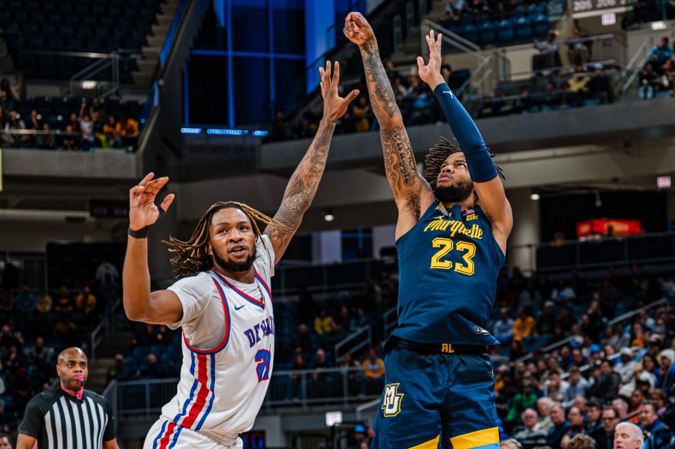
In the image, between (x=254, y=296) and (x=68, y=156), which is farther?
(x=68, y=156)

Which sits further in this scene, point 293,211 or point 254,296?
point 293,211

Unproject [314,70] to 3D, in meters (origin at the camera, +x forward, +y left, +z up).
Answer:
(26.83, 0.61, 4.03)

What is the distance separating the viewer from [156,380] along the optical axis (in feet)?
65.1

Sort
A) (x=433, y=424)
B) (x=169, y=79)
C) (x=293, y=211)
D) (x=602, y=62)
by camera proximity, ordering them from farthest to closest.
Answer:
(x=169, y=79), (x=602, y=62), (x=293, y=211), (x=433, y=424)

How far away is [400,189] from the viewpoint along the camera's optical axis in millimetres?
5434

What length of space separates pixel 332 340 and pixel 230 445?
55.4ft

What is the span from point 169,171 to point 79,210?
10.4ft

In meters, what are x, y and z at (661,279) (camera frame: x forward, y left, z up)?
(20.45, -6.47, -1.09)

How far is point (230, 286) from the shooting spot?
15.6 ft

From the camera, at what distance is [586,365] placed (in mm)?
15867

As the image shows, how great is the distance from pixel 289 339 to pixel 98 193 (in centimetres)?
688

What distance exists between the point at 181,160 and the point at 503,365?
13.2 metres

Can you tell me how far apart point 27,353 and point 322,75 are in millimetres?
16779

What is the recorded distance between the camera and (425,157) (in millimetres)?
5781

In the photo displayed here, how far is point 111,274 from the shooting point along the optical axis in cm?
2505

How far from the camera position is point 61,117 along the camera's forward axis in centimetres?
2252

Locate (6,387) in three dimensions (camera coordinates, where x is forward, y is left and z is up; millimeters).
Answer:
(19516, 6302, -3111)

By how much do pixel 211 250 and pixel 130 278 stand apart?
0.89 m

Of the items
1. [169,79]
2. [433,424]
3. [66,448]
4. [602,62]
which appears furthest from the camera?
[169,79]

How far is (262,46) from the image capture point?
33812 millimetres

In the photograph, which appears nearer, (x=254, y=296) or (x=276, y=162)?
(x=254, y=296)

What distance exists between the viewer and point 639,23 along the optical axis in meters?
21.9
